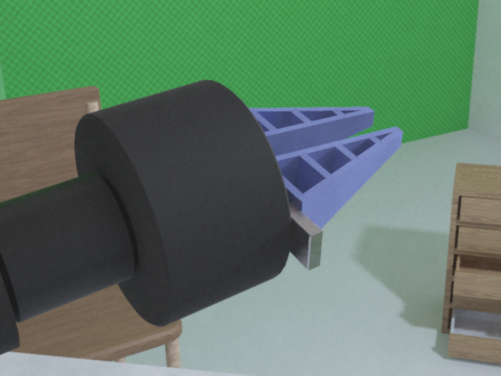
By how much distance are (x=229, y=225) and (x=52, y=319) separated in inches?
53.00

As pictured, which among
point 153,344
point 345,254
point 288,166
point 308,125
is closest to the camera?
point 288,166

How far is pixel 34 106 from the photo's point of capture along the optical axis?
1609 millimetres

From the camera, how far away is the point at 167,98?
276 millimetres

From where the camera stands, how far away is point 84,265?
25.9cm

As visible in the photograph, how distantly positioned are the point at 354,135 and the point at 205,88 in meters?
3.382

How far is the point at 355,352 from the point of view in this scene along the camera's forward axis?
7.132ft

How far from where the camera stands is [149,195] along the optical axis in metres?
0.247

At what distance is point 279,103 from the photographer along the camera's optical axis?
11.011ft

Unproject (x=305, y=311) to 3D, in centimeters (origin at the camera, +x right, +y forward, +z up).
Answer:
(17.2, 238.3, -38.5)

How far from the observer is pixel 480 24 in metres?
3.738

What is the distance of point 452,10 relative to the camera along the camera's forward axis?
11.989 ft

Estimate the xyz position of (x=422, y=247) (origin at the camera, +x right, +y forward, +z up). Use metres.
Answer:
(0.621, 2.759, -0.213)

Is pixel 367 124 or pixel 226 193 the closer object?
pixel 226 193

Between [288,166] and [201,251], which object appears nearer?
[201,251]

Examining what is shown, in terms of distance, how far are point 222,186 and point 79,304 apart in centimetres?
138.4

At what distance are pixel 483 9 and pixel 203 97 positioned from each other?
3.705 metres

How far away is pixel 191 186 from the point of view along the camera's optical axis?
9.97 inches

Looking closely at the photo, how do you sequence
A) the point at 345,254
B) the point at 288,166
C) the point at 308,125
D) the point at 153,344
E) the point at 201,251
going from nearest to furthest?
the point at 201,251
the point at 288,166
the point at 308,125
the point at 153,344
the point at 345,254

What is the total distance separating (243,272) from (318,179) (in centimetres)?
5.0

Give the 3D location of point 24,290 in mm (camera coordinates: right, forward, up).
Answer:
(-74, 250, -33)

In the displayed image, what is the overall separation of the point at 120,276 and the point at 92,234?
21 mm
